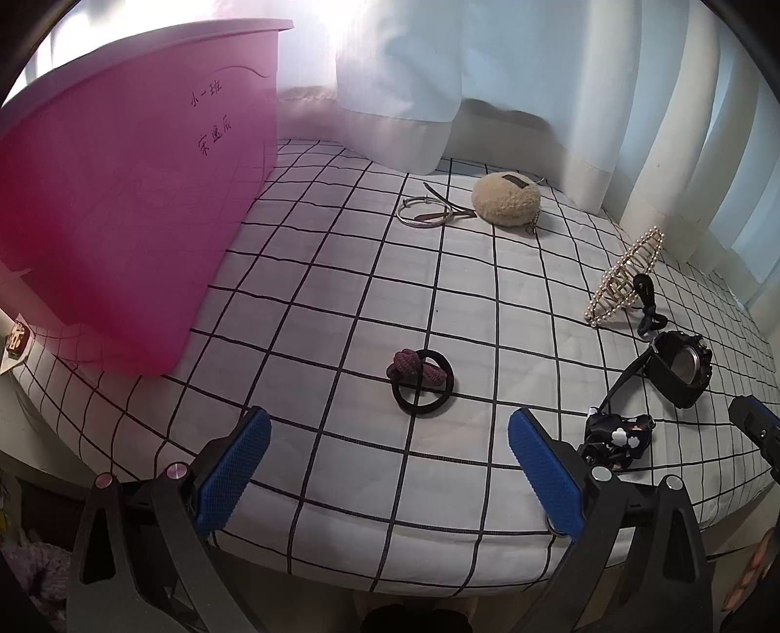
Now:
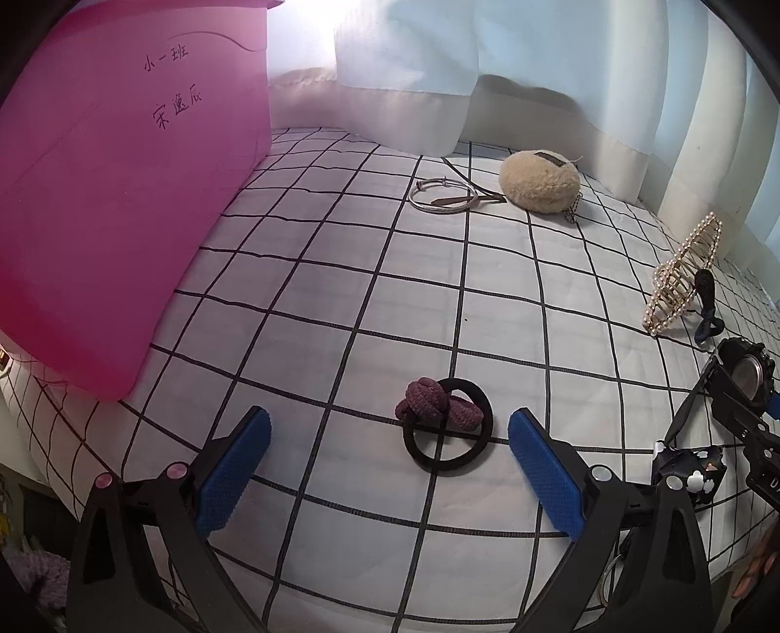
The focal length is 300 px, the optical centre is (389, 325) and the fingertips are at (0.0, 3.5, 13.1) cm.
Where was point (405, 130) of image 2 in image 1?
[395, 151]
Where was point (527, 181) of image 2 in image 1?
[493, 201]
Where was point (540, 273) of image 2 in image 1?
[497, 277]
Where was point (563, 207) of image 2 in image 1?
[524, 221]
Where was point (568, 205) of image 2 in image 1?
[528, 219]
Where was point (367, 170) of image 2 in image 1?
[362, 187]
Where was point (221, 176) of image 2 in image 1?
[238, 187]
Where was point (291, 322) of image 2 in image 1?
[308, 311]
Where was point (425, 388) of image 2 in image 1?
[407, 355]
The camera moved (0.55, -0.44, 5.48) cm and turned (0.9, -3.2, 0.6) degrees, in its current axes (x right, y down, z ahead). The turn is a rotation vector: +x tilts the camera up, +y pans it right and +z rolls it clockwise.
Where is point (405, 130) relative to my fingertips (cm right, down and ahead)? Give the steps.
In image 1: (395, 151)
Lens distortion: too large to triangulate
Depth by eye ≈ 23.9 cm
Right of the camera ≈ 1.5 cm
Down from the camera ≈ -18.5 cm
From the fingertips = (right, down, depth) − fingertips = (1.5, -18.5, 23.9) − (0.0, 3.5, 13.1) = (1.5, -22.0, 10.8) cm
If I closed now, would that point be between the fingertips? no
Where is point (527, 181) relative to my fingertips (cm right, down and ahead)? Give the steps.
In image 1: (493, 201)
Lens distortion: too large to triangulate
Depth by eye ≈ 18.3 cm
Right of the camera ≈ 10.0 cm
Down from the camera ≈ -10.5 cm
From the fingertips = (right, down, depth) − fingertips = (10.0, -10.5, 18.3) − (0.0, 3.5, 13.1) = (10.0, -14.0, 5.2) cm
If I closed now, would that point be between the fingertips? no
